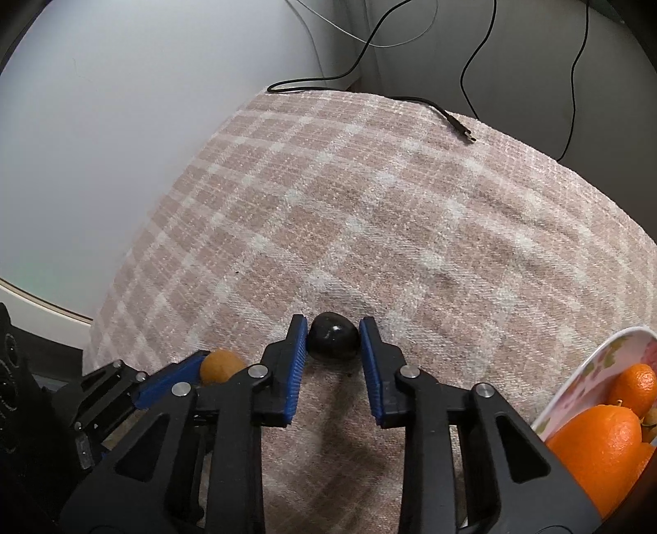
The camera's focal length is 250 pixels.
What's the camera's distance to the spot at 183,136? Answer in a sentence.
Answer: Its depth is about 0.222 m.
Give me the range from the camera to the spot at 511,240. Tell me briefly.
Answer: About 0.119 m.
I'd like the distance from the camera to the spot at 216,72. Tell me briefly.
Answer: Roughly 0.209 m.
